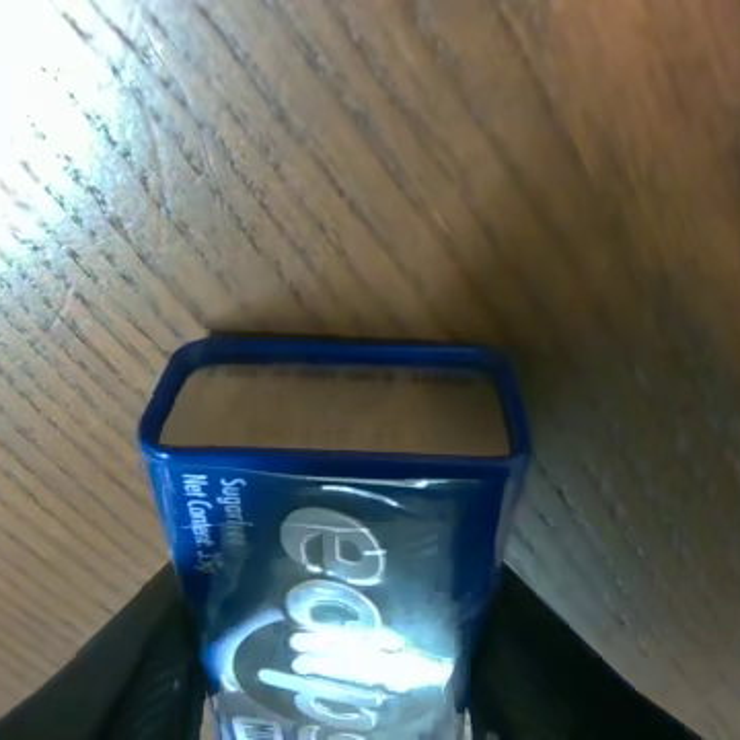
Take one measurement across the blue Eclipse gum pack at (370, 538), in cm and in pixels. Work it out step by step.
Physical span ≈ 3.5 cm
Endpoints: (167, 538), (502, 538)
Span in the image = 502 − 167 = 335 px
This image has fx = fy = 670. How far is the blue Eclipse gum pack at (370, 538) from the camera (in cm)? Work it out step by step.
Depth = focal length × physical span ÷ span in the image = 670 × 3.5 ÷ 335 = 7.0 cm
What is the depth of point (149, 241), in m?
0.08
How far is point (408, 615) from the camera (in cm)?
7.2
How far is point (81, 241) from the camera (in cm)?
7.7
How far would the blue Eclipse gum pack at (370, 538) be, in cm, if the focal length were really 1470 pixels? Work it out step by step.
Depth = focal length × physical span ÷ span in the image = 1470 × 3.5 ÷ 335 = 15.4 cm
